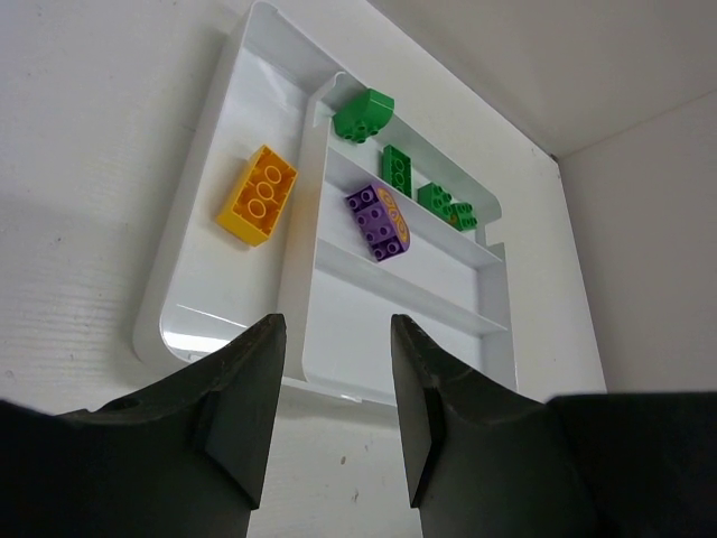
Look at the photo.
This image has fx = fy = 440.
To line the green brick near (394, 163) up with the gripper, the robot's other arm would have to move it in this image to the left.
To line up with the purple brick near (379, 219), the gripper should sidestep right.
